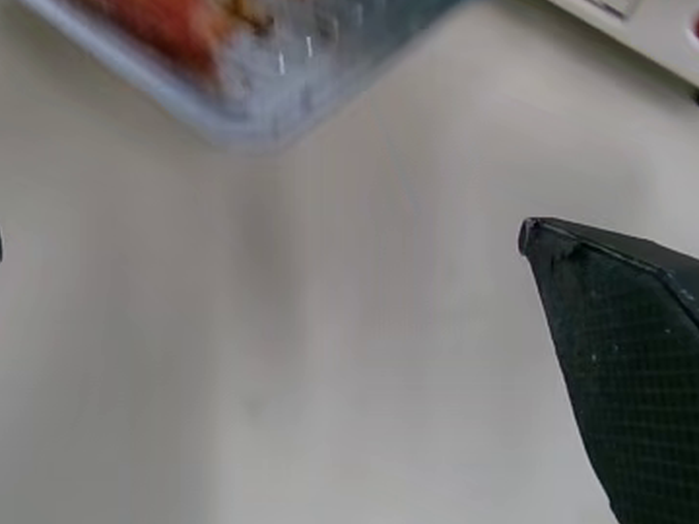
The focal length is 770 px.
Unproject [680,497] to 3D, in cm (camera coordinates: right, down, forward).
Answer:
(2.9, 2.1, 7.6)

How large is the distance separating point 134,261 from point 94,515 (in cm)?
7.4

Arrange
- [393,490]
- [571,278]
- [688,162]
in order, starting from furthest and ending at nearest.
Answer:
[688,162] > [393,490] > [571,278]

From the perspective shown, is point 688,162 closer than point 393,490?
No

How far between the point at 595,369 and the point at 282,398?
0.403 ft

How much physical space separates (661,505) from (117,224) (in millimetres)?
184

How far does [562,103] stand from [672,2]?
52 mm

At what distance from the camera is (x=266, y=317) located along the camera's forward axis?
0.217 m

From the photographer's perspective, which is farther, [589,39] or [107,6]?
[589,39]

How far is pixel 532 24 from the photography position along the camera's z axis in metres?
0.332

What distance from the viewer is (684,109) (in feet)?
0.995

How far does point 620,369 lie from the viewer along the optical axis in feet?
0.283

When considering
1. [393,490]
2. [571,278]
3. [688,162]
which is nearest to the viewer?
[571,278]

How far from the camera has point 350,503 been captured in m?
0.189

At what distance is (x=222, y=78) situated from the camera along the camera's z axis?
0.206 m

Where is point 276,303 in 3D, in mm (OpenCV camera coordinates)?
(-21, 12, 221)

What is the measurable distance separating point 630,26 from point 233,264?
0.606ft

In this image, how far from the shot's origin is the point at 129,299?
0.214 meters

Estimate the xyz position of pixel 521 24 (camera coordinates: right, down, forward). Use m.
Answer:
(0.073, -0.102, 0.331)

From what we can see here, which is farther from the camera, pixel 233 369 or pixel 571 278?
pixel 233 369

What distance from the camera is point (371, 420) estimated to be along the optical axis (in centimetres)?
20.2

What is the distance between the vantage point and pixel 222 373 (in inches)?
8.09

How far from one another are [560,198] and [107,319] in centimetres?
15.1
